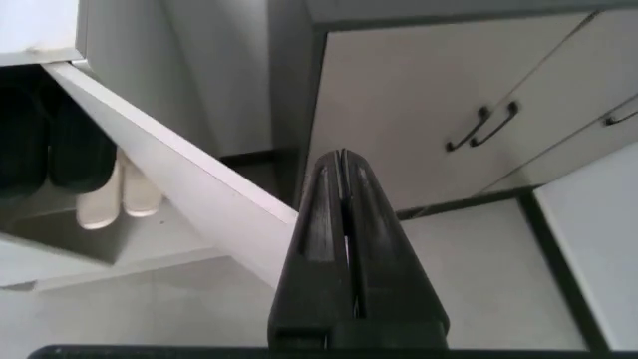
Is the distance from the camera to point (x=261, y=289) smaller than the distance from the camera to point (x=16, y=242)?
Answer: No
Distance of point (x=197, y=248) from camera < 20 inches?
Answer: No
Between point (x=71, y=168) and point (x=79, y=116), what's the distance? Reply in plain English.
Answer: That's roughly 3.0 inches.
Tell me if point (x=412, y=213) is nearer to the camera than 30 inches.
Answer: No
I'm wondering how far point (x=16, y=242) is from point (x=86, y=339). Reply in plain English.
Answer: The distance is about 21.3 inches.
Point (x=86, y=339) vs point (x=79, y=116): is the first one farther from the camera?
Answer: Yes
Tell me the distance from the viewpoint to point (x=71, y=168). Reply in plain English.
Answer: Maybe 16.4 inches.
